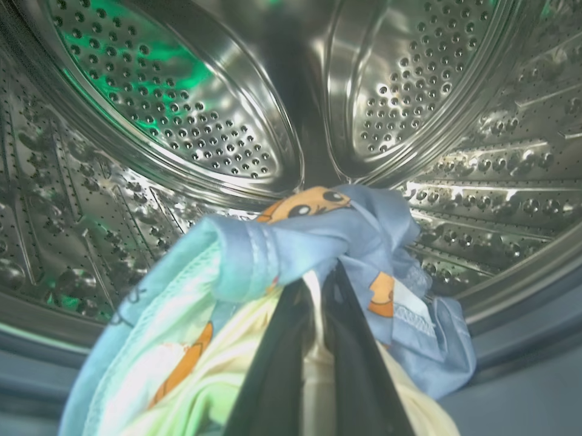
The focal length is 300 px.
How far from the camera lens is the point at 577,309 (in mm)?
112

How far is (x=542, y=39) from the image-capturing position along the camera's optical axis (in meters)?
0.230

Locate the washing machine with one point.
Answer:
(182, 121)

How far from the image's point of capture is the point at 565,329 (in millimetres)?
112

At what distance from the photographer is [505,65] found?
0.262m

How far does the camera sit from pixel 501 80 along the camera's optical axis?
0.269m

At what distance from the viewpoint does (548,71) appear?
23.0 centimetres

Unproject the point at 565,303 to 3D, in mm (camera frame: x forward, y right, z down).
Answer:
(117, 124, 39)

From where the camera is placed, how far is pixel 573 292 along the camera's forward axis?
11.6cm

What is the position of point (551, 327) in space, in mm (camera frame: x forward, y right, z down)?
(117, 117, 50)

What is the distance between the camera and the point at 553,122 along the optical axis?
0.226 metres
